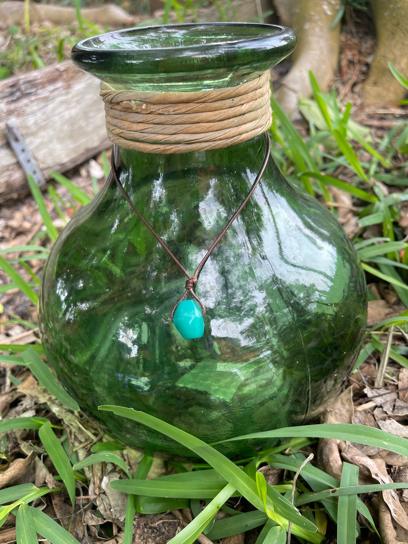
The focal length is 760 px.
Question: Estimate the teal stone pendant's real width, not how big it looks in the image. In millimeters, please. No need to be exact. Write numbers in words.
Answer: Sixteen millimetres

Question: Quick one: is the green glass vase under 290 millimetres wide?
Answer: Yes

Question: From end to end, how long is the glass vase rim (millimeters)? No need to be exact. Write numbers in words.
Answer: One hundred eighteen millimetres

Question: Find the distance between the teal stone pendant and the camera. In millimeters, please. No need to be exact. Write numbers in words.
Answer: Four hundred six millimetres

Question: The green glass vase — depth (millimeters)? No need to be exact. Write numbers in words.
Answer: Four hundred thirty-two millimetres

